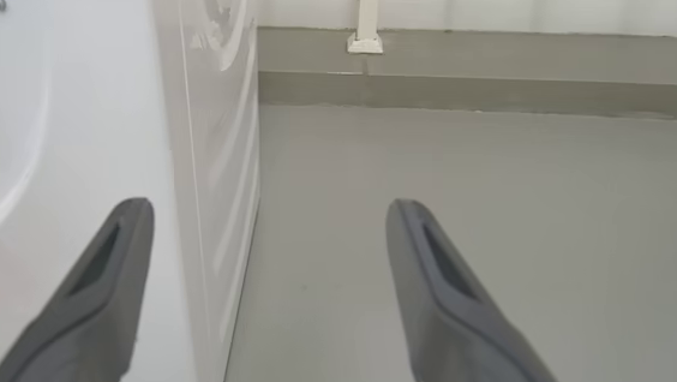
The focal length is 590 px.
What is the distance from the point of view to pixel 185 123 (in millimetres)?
388

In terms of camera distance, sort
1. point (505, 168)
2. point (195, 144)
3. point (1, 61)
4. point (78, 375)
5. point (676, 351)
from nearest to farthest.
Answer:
1. point (78, 375)
2. point (1, 61)
3. point (195, 144)
4. point (676, 351)
5. point (505, 168)

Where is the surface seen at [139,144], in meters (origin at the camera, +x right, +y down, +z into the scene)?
(-0.125, -0.029, 0.354)

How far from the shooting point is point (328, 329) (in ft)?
2.34

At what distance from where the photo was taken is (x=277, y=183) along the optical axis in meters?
0.97

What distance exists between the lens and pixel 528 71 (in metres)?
1.22

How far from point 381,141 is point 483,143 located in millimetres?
182

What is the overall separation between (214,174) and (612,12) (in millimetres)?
1191

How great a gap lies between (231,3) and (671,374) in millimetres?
618

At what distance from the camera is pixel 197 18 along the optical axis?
1.344 feet

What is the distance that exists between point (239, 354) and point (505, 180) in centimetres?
55.4

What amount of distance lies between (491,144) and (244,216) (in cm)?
55.5

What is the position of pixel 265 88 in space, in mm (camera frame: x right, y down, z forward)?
(-152, -213, 1195)

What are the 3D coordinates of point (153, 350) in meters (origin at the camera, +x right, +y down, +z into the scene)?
(-0.150, 0.128, 0.461)

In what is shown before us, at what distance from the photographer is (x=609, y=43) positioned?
1.36m

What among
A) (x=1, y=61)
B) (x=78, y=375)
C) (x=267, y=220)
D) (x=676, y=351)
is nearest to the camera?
(x=78, y=375)

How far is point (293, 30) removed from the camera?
1.34m

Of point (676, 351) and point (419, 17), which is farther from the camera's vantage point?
point (419, 17)

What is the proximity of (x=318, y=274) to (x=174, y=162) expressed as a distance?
0.45 metres

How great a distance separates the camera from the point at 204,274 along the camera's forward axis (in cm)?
48.0

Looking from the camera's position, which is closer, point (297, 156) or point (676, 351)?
point (676, 351)

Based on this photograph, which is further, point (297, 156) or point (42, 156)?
point (297, 156)

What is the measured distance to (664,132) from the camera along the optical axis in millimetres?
1171
